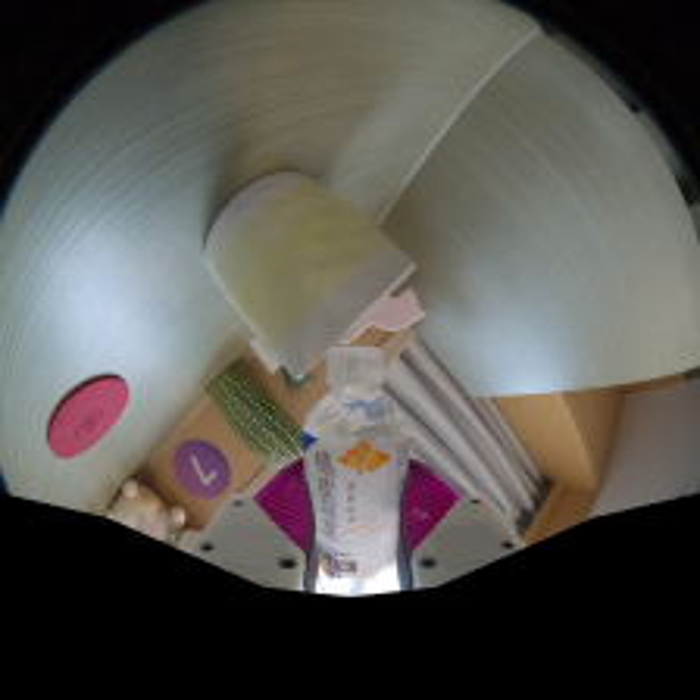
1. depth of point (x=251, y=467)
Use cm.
Approximately 44.2 centimeters.
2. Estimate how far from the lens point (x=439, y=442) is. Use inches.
About 33.9 inches from the camera.
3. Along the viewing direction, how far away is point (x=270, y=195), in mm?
About 111 millimeters.
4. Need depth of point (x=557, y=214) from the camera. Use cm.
Somewhere near 18.3 centimeters.
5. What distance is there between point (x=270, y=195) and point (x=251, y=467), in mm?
Somewhere around 461 millimeters.
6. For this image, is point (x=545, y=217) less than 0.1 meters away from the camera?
No.
